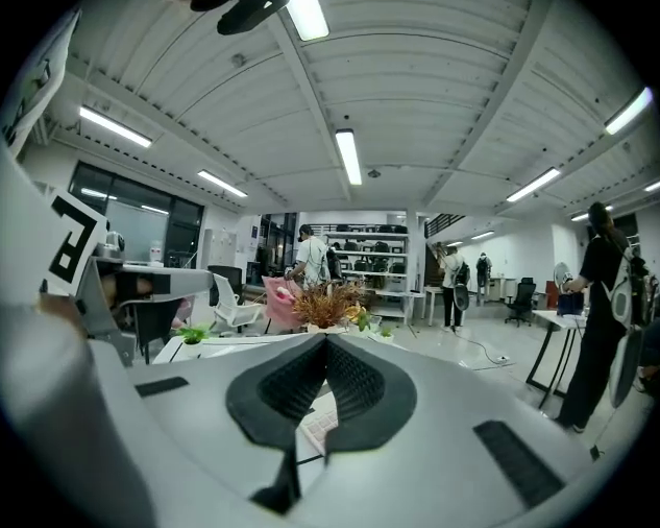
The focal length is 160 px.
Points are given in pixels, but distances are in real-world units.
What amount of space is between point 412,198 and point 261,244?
15.397 feet

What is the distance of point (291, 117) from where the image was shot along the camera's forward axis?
1472mm

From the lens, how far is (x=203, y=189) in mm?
3254

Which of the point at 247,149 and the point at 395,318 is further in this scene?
the point at 395,318

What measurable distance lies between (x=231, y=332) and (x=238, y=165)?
2.934 m

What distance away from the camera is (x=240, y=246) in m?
4.608

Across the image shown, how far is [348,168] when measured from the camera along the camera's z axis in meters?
2.033

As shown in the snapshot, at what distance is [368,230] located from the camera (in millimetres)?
3479

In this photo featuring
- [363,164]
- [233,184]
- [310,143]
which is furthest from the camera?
[233,184]

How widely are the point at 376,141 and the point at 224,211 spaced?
4.575m

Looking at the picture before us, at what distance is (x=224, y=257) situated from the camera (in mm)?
4062

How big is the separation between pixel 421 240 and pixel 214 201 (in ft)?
22.230

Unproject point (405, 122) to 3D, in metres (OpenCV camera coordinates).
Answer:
(0.942, -1.742, 1.403)

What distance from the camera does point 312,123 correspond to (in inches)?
62.46

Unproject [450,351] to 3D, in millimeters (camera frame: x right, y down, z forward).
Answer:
(1776, 1305, 1819)

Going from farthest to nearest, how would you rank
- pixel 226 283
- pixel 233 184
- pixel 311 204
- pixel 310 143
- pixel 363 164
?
pixel 311 204 → pixel 233 184 → pixel 363 164 → pixel 310 143 → pixel 226 283

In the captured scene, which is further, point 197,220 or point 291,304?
point 197,220

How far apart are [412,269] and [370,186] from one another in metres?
2.094

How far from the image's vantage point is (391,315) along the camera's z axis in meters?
3.080

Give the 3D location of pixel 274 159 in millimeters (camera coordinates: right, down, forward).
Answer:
(-978, -1842, 2340)

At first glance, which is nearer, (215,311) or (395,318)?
(215,311)

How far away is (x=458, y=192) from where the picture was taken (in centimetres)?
265.4

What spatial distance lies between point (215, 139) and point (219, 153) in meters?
0.355
